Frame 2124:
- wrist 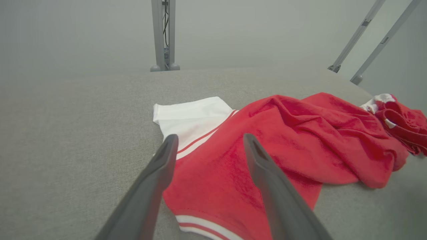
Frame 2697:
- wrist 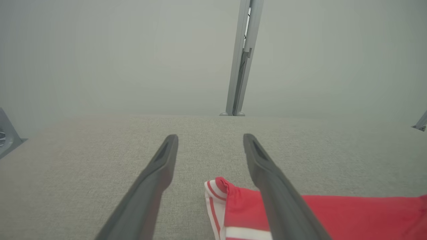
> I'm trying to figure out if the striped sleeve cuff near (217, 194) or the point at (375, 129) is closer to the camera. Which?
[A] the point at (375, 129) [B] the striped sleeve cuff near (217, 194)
[B] the striped sleeve cuff near (217, 194)
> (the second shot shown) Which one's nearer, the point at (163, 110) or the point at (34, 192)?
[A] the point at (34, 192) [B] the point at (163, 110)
[A] the point at (34, 192)
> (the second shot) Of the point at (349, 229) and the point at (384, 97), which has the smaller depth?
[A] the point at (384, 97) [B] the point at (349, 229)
[B] the point at (349, 229)
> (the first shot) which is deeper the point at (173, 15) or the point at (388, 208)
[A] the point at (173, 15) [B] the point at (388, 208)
[A] the point at (173, 15)
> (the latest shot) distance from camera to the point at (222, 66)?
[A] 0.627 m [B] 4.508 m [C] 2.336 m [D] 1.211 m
[A] 0.627 m
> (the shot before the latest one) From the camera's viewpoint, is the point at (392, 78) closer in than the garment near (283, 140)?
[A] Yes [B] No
[B] No
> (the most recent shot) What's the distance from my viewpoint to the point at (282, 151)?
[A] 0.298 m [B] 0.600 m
[A] 0.298 m
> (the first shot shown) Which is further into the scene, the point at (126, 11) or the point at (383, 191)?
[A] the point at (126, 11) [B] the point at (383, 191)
[A] the point at (126, 11)
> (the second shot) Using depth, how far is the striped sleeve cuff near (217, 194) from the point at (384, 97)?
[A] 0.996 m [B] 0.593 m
[A] 0.996 m
